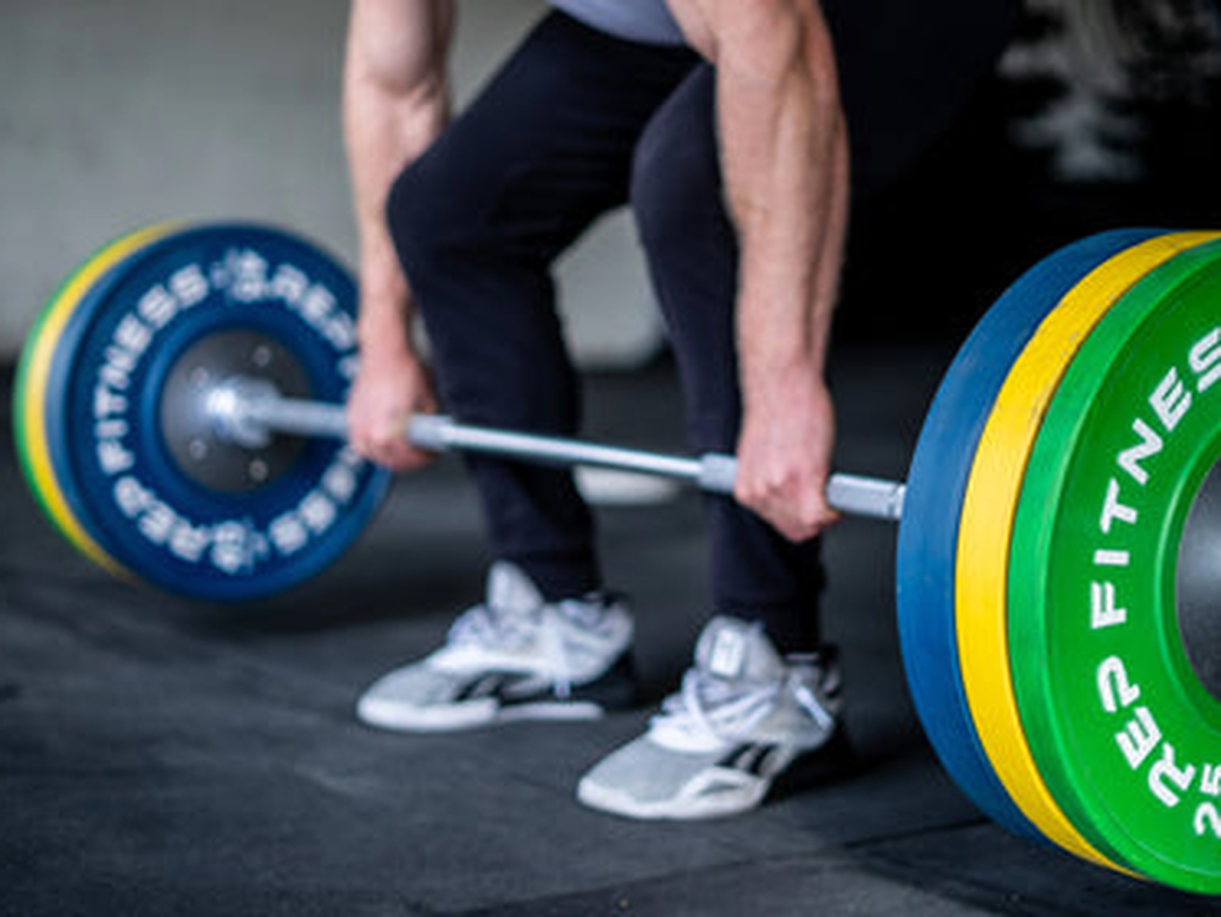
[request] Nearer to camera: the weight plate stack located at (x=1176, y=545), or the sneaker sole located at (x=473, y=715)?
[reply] the weight plate stack
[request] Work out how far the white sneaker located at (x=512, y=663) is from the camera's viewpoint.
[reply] 2.46m
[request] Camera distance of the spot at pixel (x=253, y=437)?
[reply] 2.82m
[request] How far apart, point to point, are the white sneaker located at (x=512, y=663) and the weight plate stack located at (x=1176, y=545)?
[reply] 0.82m
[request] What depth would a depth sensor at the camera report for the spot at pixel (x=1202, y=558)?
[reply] 1.85m
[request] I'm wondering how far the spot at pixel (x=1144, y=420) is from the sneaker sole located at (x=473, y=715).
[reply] 0.85m
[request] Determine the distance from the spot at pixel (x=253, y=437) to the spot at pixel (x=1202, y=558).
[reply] 1.28m
